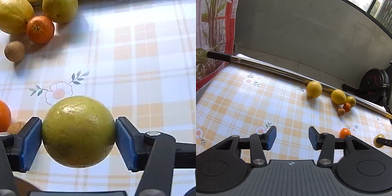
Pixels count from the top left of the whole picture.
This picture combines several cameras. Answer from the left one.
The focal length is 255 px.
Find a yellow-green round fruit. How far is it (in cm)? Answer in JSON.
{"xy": [78, 131], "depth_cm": 12.6}
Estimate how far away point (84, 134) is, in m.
0.126
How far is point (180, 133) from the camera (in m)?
0.205
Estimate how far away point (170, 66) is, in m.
0.247
